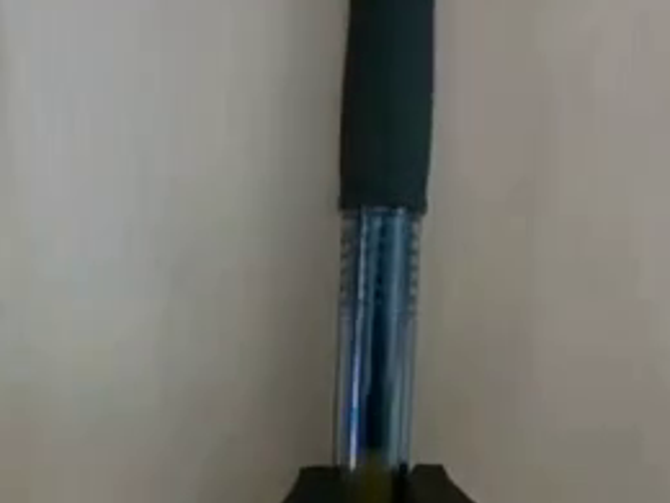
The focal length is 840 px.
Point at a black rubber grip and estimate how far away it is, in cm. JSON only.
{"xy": [395, 192], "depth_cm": 10.2}
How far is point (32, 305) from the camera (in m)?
0.11
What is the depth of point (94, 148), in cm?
10.7
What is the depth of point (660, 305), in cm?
10.9
